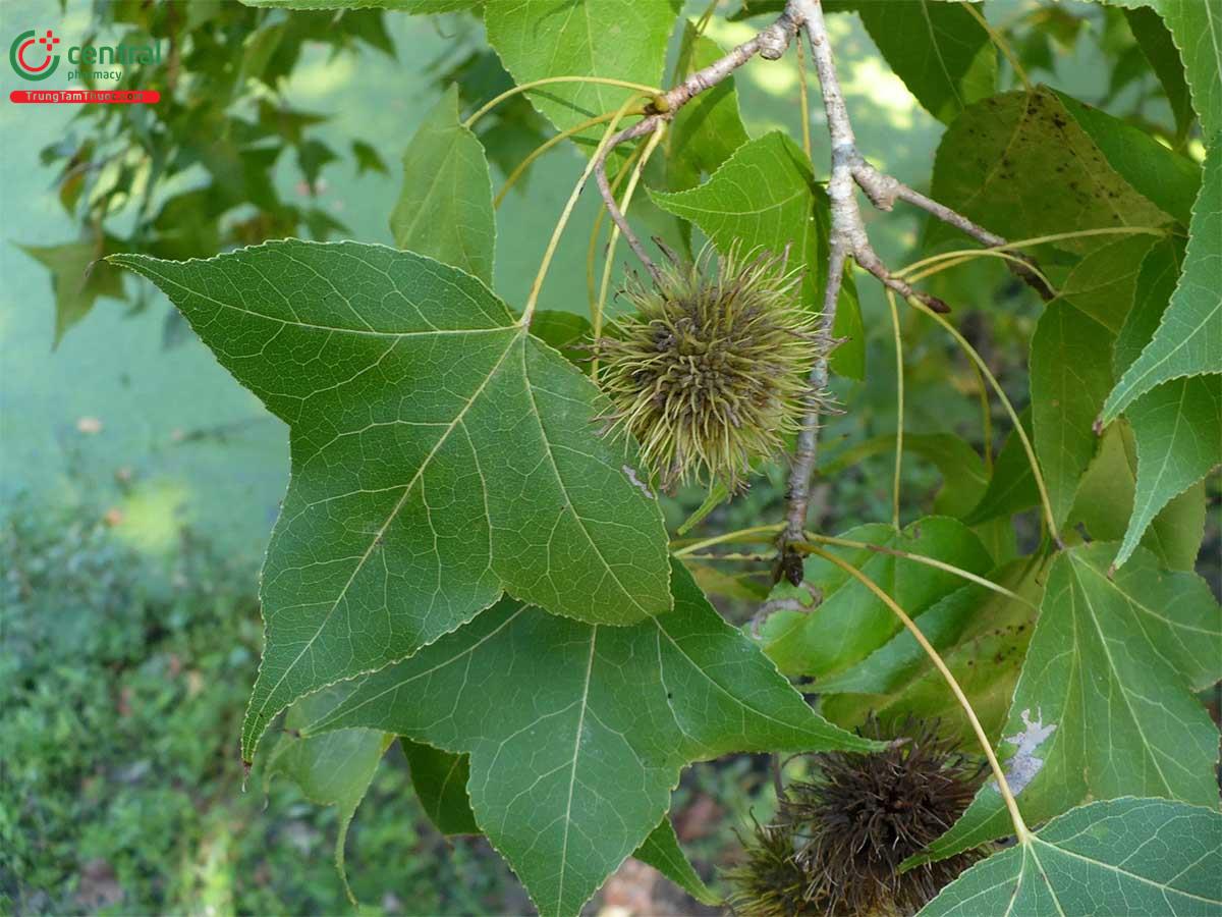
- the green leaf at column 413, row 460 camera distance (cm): 26.1
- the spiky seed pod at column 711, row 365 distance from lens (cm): 27.1
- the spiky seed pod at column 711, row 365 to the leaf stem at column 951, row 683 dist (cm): 6.7
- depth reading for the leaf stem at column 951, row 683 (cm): 28.5
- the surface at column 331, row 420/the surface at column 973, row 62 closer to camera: surface at column 331, row 420
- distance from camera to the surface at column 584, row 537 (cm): 26.2
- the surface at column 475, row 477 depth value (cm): 26.3
